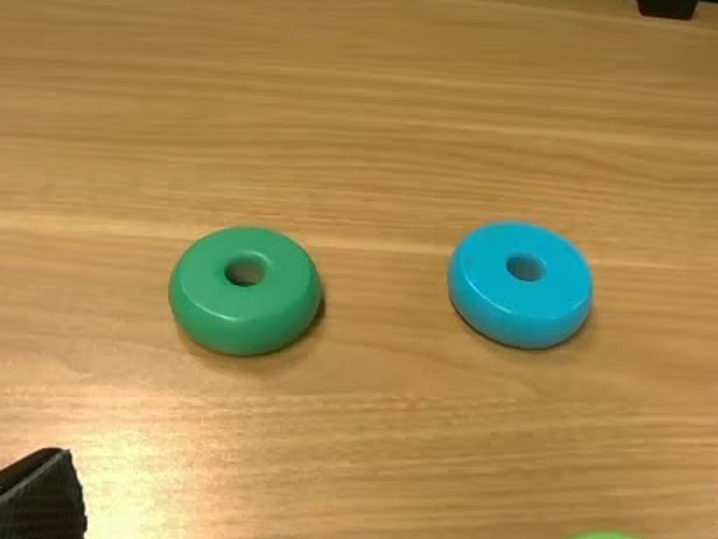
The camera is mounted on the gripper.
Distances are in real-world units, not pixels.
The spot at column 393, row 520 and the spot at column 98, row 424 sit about 10 cm from each other.
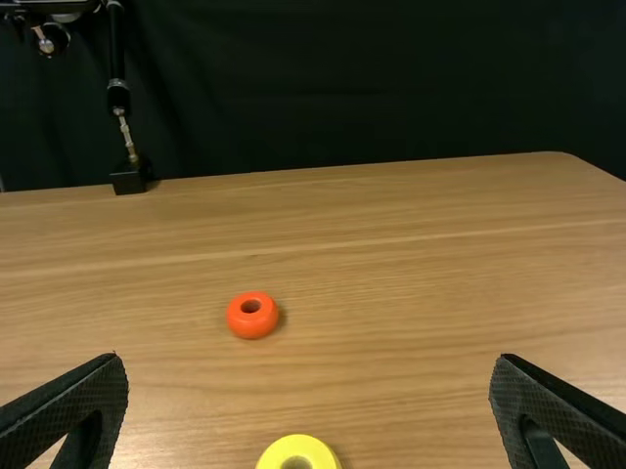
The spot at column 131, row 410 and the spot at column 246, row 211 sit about 29 cm from each other.
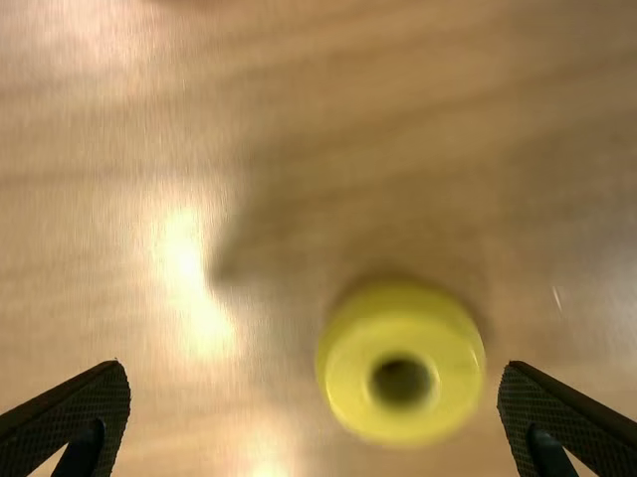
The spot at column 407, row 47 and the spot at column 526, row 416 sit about 9 cm from each other.
